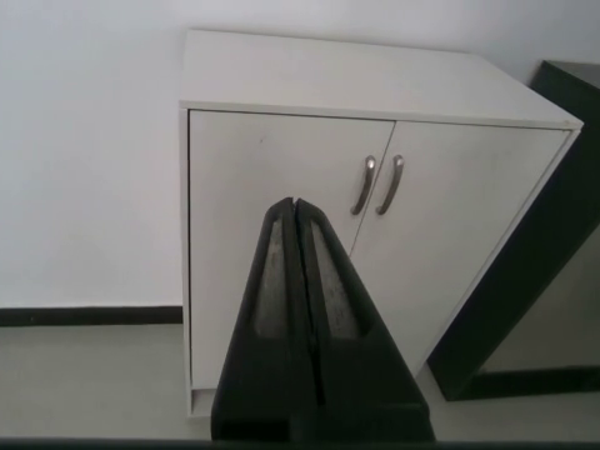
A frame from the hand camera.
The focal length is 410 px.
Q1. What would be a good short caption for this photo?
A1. Gripper facing a closed two-door cupboard

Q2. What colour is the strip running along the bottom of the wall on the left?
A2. Black

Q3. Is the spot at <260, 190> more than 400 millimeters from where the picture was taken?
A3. Yep.

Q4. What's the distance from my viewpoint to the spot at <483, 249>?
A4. Its depth is about 729 millimeters.

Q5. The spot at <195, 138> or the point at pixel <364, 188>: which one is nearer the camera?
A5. The spot at <195, 138> is nearer the lens.

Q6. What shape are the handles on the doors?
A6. They are slim, gently curved bars, like shallow bows.

